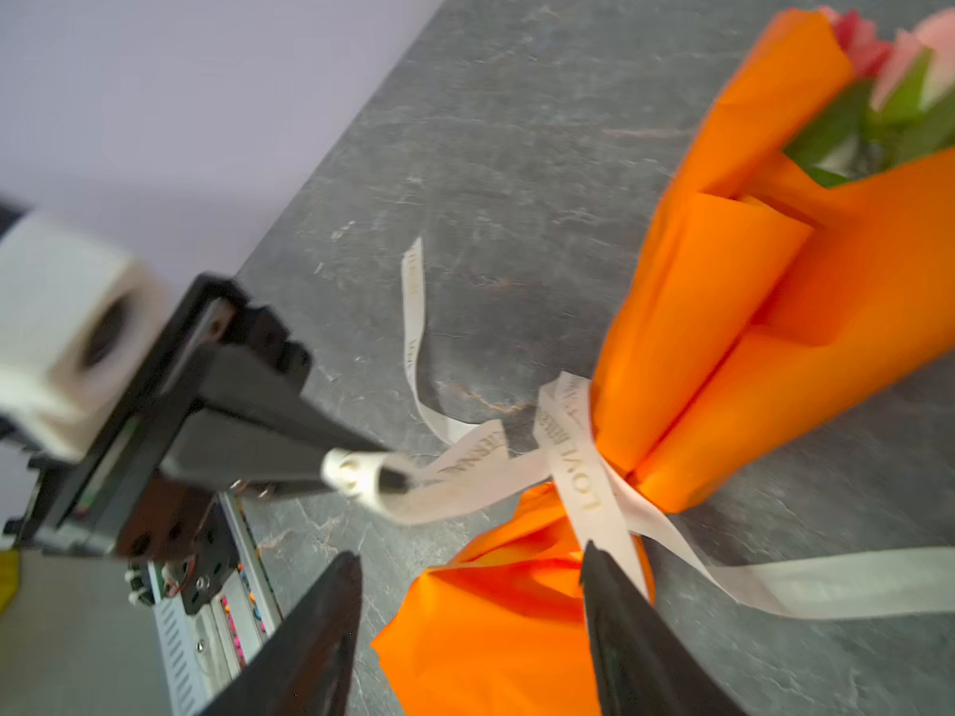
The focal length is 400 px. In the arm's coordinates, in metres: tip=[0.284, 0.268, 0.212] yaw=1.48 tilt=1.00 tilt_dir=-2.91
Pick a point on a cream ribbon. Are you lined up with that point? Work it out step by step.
Cream ribbon: at (889, 583)
Going straight down, the gripper lands at: (608, 562)
Offset right in the image ~ 0.133 m
Offset up in the image ~ -0.010 m
Image right, in the arm's axes = (cos(yaw), sin(yaw)) = (cos(1.48), sin(1.48)) = (0.091, 0.996)
Image up, in the arm's axes = (-sin(yaw), cos(yaw)) = (-0.996, 0.091)
Move = offset right * image right + offset up * image up = 0.133 * (0.091, 0.996) + (-0.010) * (-0.996, 0.091) = (0.022, 0.132) m
New position = tip + move = (0.284, 0.268) + (0.022, 0.132) = (0.306, 0.400) m
Length of the move = sqrt(0.022**2 + 0.132**2) = 0.134 m
Lined up (within 0.02 m)? 0.134 >= 0.02, so no
